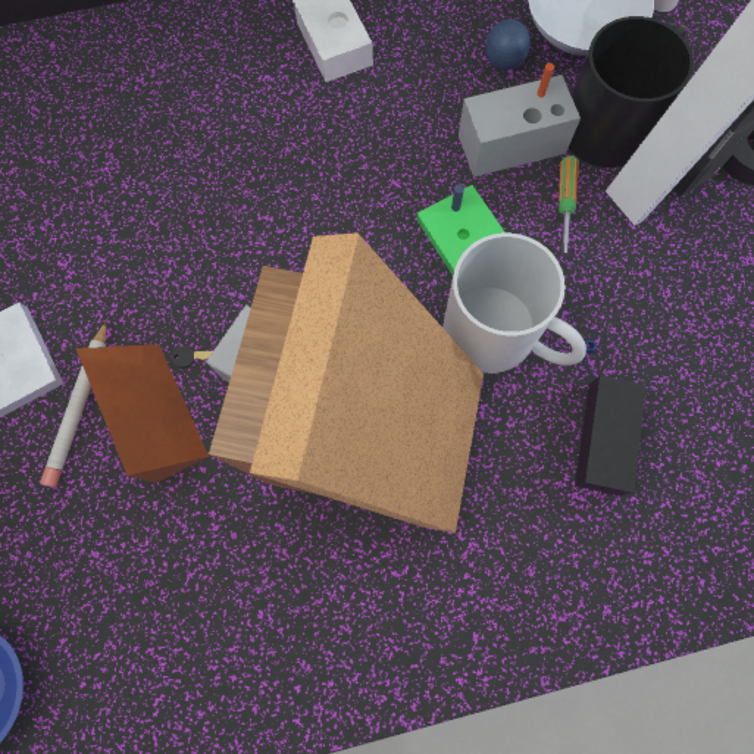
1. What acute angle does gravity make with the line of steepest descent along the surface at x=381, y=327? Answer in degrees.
26
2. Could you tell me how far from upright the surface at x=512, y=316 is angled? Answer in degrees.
90
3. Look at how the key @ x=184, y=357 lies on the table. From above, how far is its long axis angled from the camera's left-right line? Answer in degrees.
2
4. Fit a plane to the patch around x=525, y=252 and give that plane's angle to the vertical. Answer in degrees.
0
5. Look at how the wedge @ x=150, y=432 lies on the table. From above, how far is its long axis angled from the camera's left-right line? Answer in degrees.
63
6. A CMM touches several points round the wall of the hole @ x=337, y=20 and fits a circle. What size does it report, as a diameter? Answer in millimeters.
20
